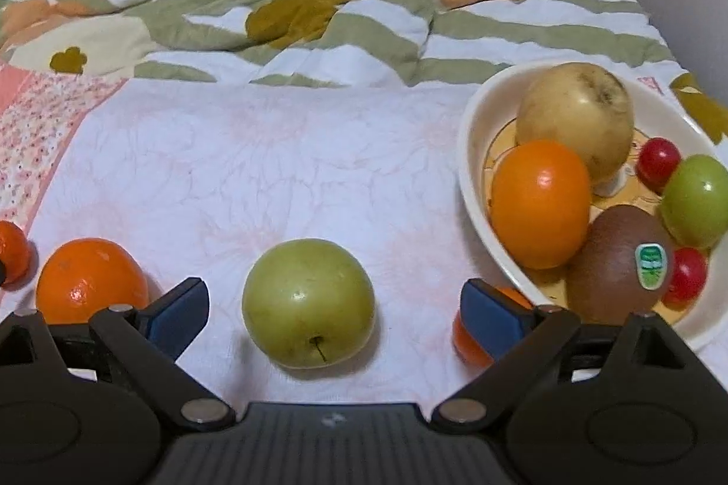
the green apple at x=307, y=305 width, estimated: 5.2cm
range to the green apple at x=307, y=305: 15.8cm
